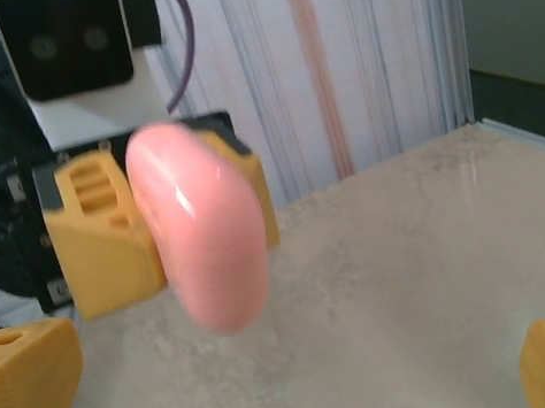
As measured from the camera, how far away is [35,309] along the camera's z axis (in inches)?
28.24

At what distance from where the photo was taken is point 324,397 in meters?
0.424

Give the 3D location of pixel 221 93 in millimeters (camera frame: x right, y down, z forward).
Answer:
(-81, -176, 719)

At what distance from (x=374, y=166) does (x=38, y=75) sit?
0.661 meters

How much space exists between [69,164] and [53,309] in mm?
72

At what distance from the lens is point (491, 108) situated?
105.67 inches

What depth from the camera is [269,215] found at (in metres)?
0.163

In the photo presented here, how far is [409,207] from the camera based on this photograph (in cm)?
63.5

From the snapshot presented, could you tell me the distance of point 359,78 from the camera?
2.541 feet

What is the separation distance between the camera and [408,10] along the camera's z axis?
74.5 centimetres

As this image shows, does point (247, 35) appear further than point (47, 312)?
Yes

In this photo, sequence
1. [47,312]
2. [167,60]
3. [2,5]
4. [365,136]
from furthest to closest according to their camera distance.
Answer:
1. [365,136]
2. [167,60]
3. [47,312]
4. [2,5]

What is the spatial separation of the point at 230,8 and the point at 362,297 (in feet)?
1.514

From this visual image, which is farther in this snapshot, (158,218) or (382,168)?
(382,168)

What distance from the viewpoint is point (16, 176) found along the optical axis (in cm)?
18.2

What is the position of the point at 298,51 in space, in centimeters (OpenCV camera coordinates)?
(4.2, -25.0, 72.7)

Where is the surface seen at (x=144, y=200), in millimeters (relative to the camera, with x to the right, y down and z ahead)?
(-34, -1, 124)

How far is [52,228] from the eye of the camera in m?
0.131

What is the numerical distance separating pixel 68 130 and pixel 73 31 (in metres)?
0.041

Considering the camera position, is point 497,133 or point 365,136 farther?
point 365,136

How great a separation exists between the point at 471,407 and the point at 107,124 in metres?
0.355

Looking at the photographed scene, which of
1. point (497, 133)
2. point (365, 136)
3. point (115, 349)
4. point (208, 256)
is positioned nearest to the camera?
point (208, 256)

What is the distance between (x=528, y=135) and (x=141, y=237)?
744 mm
